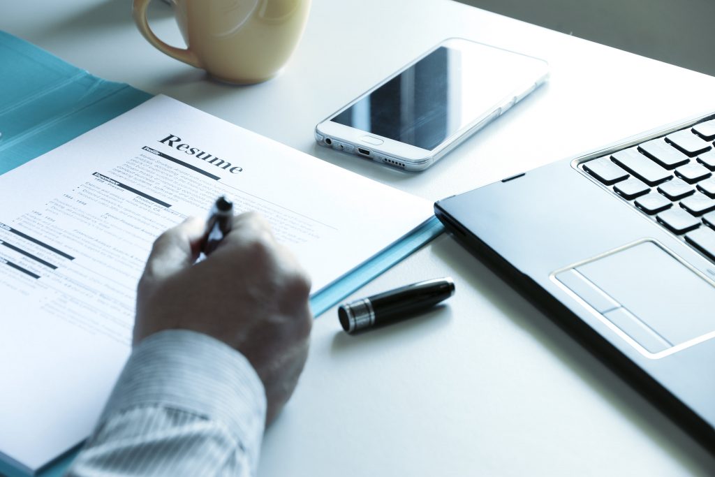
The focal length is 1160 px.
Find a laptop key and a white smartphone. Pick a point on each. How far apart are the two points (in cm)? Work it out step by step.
Laptop key: at (642, 167), depth: about 63.4 cm
White smartphone: at (433, 105), depth: about 71.7 cm
Gap in the image plane: about 11.6 cm
Depth gap = 71.7 - 63.4 = 8.3 cm
Total distance = sqrt(gap in the image plane^2 + depth gap^2) = sqrt(11.6^2 + 8.3^2) = 14.3 cm
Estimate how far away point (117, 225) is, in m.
0.608
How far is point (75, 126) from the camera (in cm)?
70.3
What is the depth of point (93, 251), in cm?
58.9
